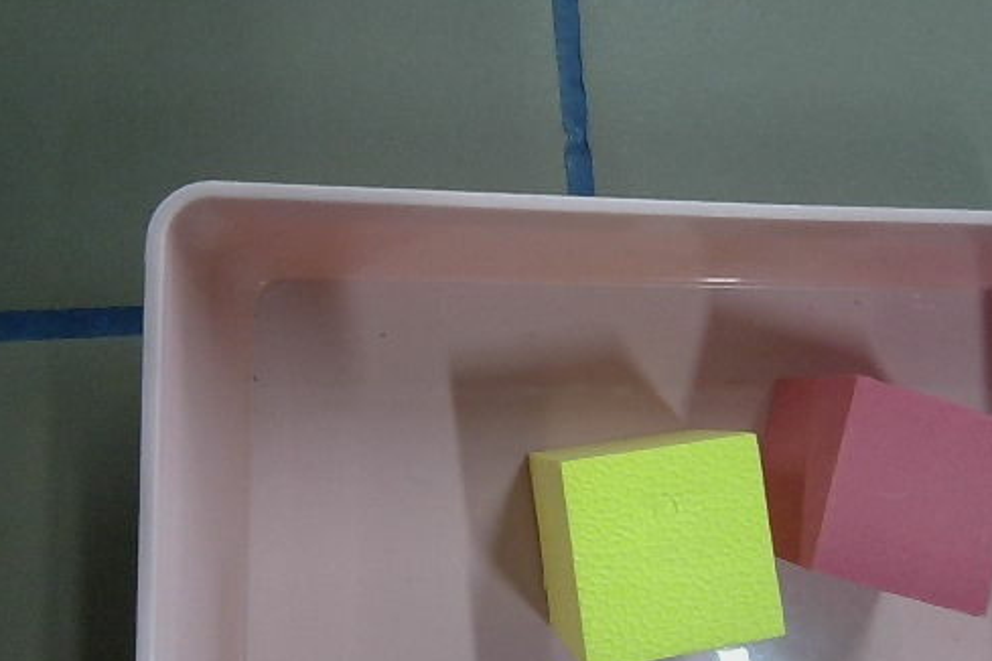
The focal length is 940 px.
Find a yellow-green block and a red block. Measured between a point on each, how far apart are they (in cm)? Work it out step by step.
Yellow-green block: at (656, 532), depth ≈ 27.9 cm
Red block: at (891, 477), depth ≈ 29.5 cm
Difference across the image ≈ 7.7 cm
Depth difference = 29.5 - 27.9 = 1.6 cm
Distance = √(difference across the image² + depth difference²) = √(7.7² + 1.6²) = 7.9 cm
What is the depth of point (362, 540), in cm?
32.4
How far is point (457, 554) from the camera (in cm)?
33.0
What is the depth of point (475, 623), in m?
0.329
